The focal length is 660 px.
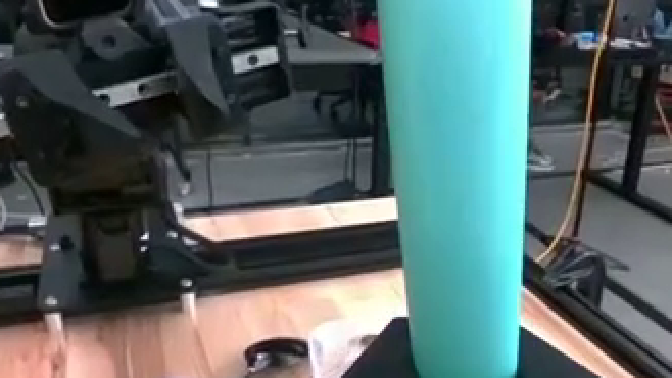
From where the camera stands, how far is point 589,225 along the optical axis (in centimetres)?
288.1

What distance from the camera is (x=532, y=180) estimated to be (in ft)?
10.676

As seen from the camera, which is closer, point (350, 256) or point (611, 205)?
point (350, 256)

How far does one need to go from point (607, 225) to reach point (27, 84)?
9.598 feet

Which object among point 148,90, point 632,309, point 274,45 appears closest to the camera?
point 148,90

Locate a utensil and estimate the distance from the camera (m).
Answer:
(450,127), 0.066 m

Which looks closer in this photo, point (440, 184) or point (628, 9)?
point (440, 184)

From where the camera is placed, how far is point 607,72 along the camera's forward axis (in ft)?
8.662

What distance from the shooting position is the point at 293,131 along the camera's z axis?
3.637 m

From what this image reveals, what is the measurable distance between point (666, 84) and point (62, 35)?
4.344m

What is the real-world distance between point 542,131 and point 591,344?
340.3 centimetres

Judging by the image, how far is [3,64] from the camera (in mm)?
308

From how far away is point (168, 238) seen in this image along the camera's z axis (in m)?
0.640

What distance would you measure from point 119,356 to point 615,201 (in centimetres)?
308.5

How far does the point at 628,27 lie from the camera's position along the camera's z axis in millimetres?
2841

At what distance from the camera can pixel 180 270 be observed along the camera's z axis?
602 millimetres

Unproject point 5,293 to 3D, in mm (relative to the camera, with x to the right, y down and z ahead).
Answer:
(-273, 88, 572)

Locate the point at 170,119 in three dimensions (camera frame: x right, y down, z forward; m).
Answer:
(-0.088, -0.037, 0.372)
